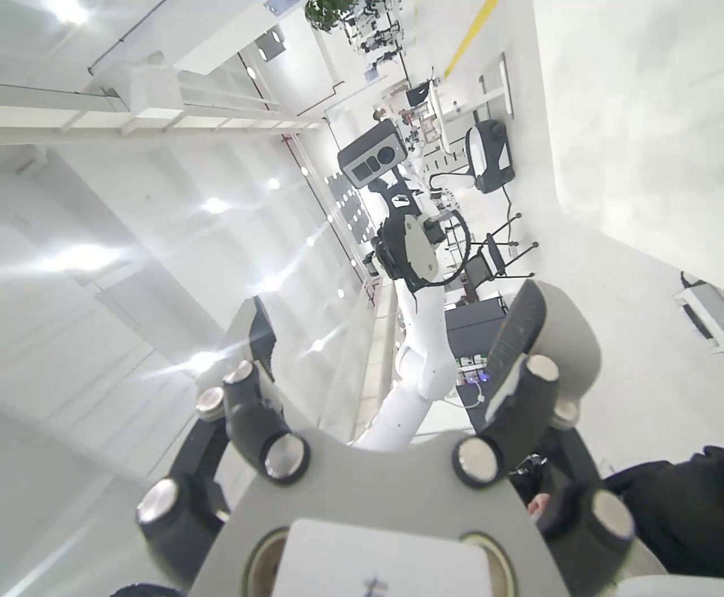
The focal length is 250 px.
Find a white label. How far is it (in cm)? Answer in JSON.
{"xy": [328, 558], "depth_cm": 4.5}
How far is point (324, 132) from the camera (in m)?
7.13
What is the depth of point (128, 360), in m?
3.63
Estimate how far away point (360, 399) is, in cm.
701.8
